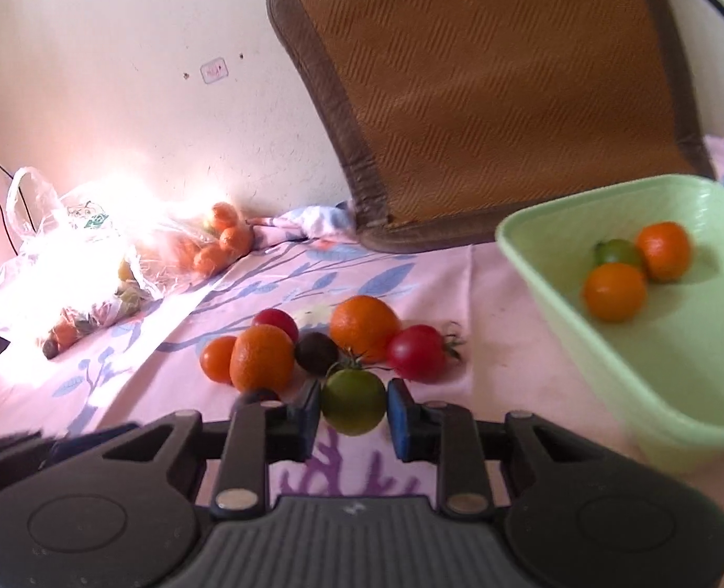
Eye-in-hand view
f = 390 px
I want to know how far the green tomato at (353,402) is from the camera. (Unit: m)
0.132 m
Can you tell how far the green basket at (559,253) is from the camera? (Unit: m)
0.203 m
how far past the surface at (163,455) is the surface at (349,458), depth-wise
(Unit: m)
0.095 m
